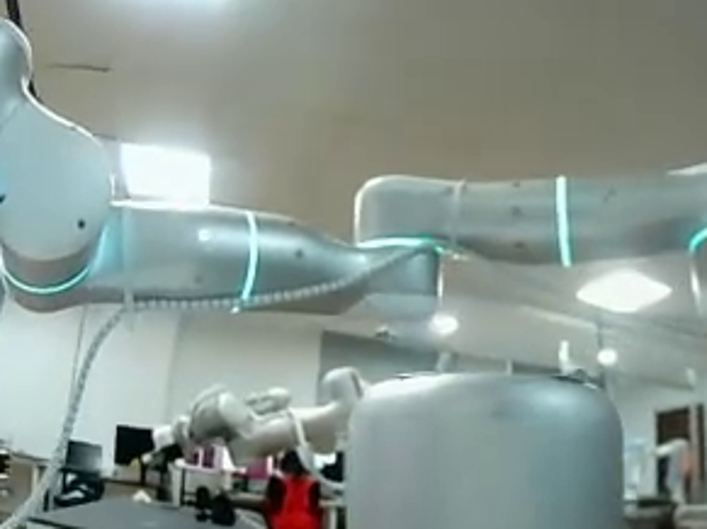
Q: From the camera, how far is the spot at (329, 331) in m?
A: 4.94 m
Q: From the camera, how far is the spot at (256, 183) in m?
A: 3.23 m
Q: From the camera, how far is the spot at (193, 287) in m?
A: 0.45 m
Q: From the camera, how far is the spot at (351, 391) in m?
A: 1.39 m
